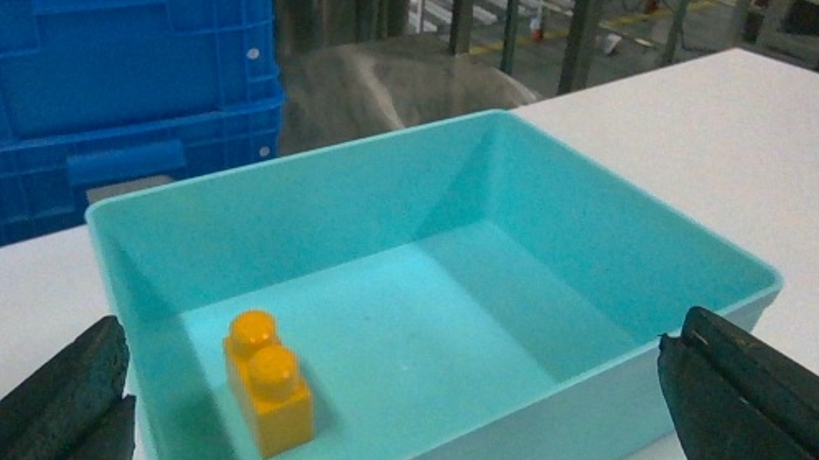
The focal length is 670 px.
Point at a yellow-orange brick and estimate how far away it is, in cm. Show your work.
Location: (269, 380)
Opposite edges: (238, 315), (296, 446)
Size in pixels = √((296 - 238)² + (446 - 315)²) = 143 px
Actual size ≈ 7.9 cm
Depth = focal length · actual size / size in pixels = 670 · 7.9 / 143 = 37.0 cm
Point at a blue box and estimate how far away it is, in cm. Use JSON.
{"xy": [465, 309], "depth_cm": 47.9}
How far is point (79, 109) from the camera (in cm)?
60.1
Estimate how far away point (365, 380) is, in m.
0.421
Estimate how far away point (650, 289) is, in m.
0.429
